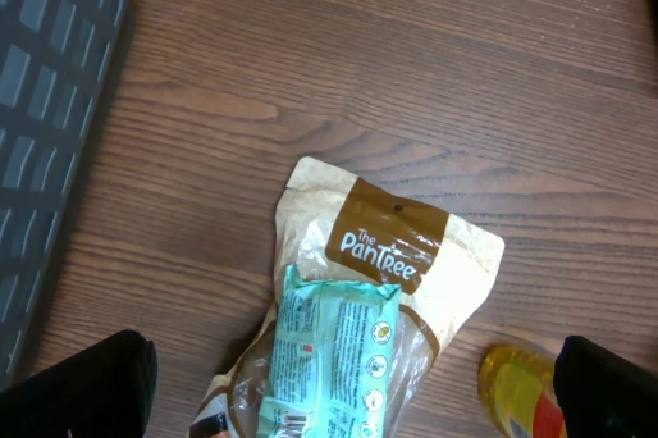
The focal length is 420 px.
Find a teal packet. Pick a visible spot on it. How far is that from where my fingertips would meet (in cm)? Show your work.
Where the fingertips would meet: pixel (343, 355), depth ≈ 9.5 cm
Teal packet: pixel (330, 365), depth ≈ 24.1 cm
Ahead = object depth − fingertip depth = 24.1 − 9.5 = 14.6 cm
Right of the fingertips ≈ -0.9 cm
Down from the fingertips ≈ 5.7 cm
Distance = √(ahead² + right² + down²) = √(14.6² + (-0.9)² + 5.7²) = 15.7 cm
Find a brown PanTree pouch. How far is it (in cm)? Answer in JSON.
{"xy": [360, 233], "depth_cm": 27.0}
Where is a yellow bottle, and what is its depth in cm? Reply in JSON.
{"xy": [516, 378], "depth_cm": 26.3}
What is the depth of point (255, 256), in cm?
30.0
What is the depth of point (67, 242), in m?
0.291
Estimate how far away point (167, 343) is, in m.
0.292
